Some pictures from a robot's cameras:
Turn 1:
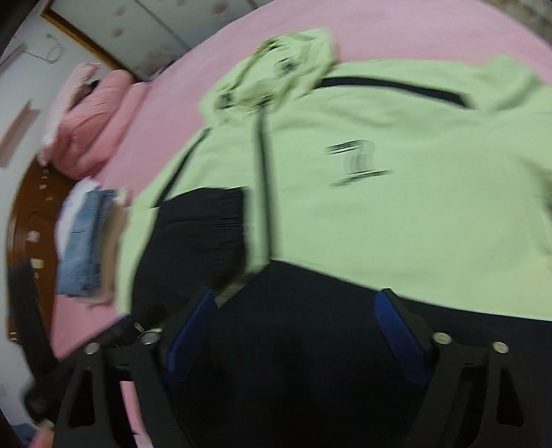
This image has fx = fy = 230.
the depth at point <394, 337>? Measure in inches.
approx. 3.2 inches
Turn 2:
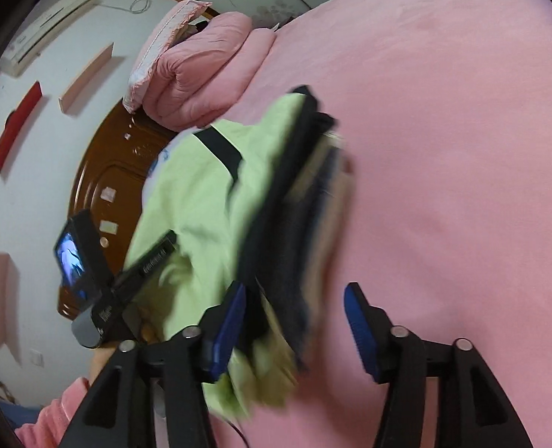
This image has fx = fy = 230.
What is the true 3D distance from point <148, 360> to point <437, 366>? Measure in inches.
approx. 4.2 inches
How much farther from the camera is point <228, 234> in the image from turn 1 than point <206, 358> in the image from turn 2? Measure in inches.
7.1 inches
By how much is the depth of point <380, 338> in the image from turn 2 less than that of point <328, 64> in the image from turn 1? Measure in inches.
8.9 inches
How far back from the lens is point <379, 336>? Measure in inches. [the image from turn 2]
approx. 2.9 inches
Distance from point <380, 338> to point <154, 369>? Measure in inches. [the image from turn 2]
approx. 3.3 inches
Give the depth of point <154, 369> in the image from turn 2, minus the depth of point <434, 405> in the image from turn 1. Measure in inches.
1.0 inches
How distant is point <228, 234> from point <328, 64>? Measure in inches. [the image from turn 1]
approx. 11.9 inches
